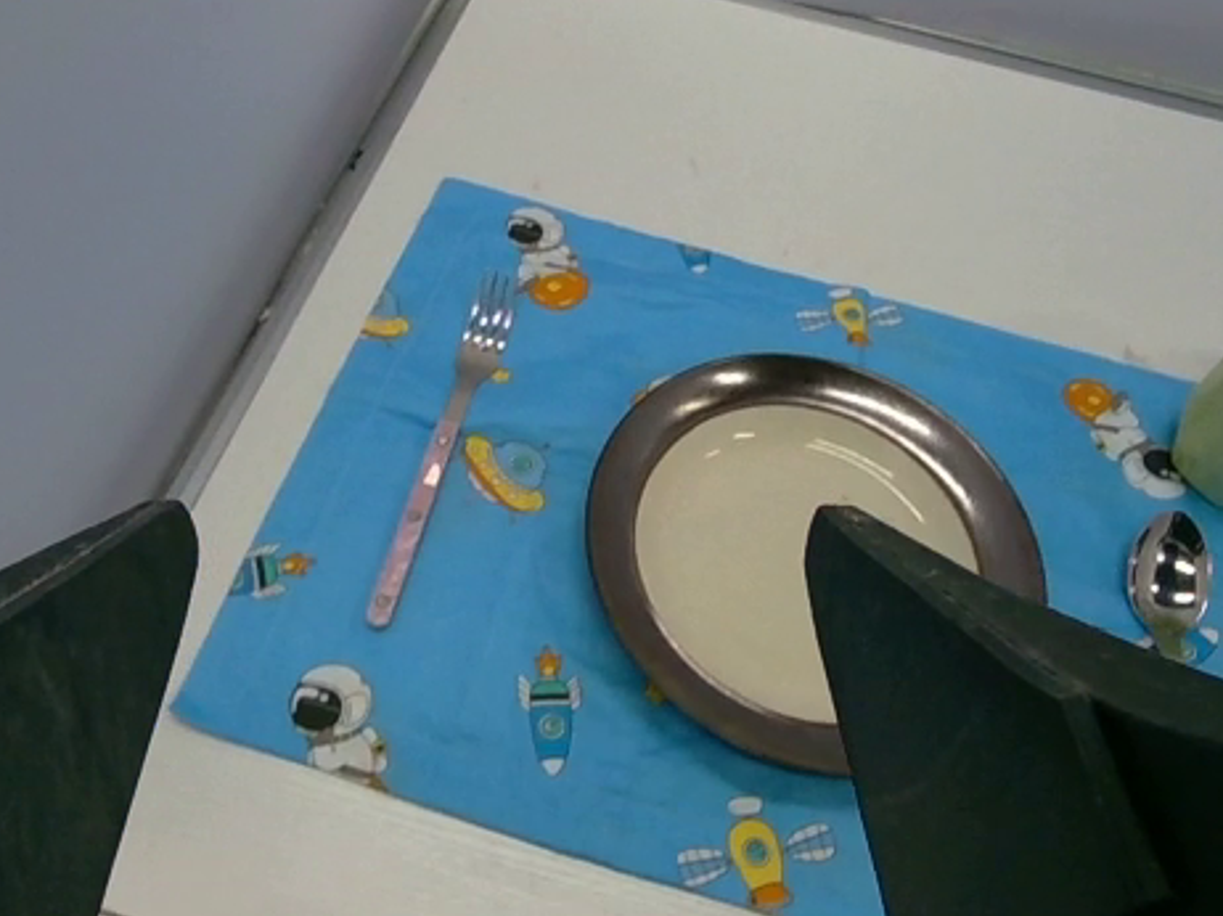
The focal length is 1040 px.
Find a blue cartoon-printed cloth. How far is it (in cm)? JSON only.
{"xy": [493, 708], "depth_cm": 46.9}
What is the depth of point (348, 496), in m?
0.526
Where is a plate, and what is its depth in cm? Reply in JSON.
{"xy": [713, 477], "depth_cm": 53.0}
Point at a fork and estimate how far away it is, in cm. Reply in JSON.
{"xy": [493, 303], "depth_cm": 60.2}
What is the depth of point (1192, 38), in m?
0.753
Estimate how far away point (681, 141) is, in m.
0.695
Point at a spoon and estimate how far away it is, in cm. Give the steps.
Location: (1171, 554)
Opposite edges: (1129, 586), (1208, 586)
Apparent size = 1208 - 1129 = 79 px
Physical size ≈ 3.7 cm
Distance = focal length · physical size / apparent size = 1040 · 3.7 / 79 = 48.7 cm
